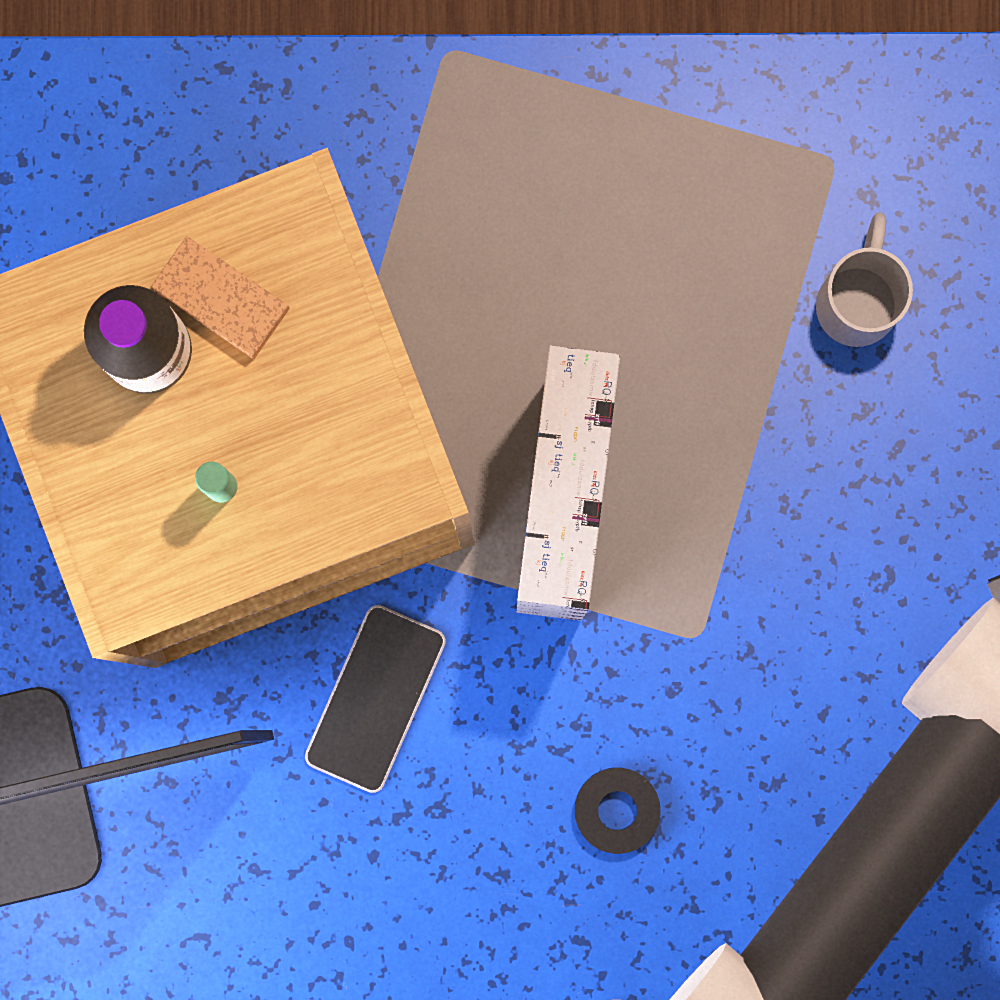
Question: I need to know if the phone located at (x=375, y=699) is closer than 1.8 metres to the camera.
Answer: Nope.

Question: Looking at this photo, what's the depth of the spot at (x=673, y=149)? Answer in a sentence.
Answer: Measured from the camera, the spot at (x=673, y=149) is 2.97 metres away.

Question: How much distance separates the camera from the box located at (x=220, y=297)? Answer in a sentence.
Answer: The box located at (x=220, y=297) sits 2.49 metres from the camera.

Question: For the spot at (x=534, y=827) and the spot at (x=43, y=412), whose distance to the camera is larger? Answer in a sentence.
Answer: In this photo, of the spot at (x=534, y=827) and the spot at (x=43, y=412), the more distant one is the spot at (x=534, y=827).

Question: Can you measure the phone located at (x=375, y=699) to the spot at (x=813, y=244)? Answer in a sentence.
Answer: The real-world distance between the phone located at (x=375, y=699) and the spot at (x=813, y=244) is approximately 0.53 metres.

